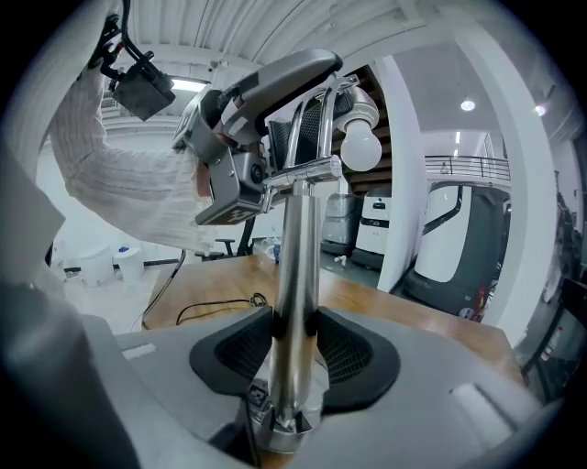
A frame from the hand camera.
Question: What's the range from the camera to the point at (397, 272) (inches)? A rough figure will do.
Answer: 41

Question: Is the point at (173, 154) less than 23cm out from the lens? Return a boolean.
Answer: True

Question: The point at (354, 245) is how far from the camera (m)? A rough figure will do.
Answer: 2.20

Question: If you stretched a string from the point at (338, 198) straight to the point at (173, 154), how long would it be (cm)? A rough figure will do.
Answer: 229

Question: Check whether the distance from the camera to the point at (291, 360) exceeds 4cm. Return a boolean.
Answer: True

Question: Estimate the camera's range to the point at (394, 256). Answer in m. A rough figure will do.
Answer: 0.90

